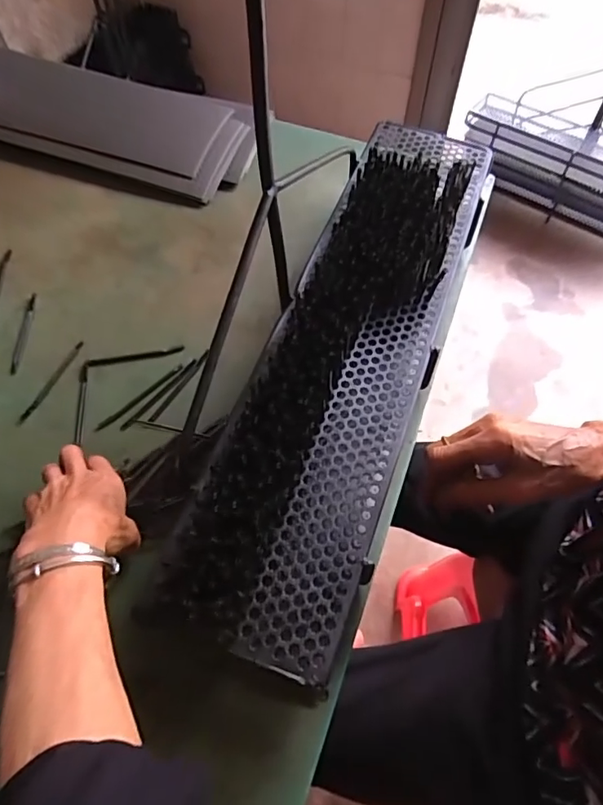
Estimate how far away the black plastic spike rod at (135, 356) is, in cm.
56.5
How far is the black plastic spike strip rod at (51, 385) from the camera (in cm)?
55.0
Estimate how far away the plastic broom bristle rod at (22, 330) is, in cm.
57.6
